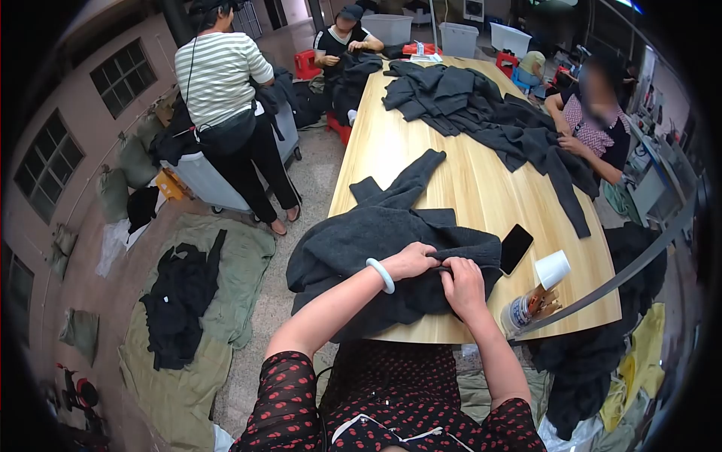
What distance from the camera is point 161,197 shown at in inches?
75.47

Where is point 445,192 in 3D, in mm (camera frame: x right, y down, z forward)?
(261, -117, 656)

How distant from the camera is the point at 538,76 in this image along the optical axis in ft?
5.098

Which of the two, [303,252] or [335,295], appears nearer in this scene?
[335,295]

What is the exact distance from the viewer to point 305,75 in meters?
2.805

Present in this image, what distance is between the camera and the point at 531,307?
33.0 cm

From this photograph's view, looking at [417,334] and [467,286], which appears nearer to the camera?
[467,286]

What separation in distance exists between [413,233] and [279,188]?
1.011 metres

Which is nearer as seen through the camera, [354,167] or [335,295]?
[335,295]

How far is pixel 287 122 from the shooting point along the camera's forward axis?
1549 mm

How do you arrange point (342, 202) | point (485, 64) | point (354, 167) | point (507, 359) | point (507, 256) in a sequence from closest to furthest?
point (507, 359)
point (507, 256)
point (342, 202)
point (354, 167)
point (485, 64)

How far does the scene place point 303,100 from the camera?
1.984 meters

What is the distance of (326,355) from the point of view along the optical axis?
1066 mm

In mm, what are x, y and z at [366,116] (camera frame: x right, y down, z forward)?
(34, -496, 923)

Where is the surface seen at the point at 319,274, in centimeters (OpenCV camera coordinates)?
(-9.2, 10.2, 53.7)

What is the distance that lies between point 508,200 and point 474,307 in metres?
0.443

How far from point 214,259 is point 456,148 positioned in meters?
1.608

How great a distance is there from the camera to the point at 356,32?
122.9cm

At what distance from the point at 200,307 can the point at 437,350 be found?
1.374m

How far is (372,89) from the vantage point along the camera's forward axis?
104.8 cm

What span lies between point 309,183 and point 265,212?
488 mm

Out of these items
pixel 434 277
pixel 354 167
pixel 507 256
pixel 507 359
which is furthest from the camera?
pixel 354 167

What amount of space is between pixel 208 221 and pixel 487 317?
6.603 feet
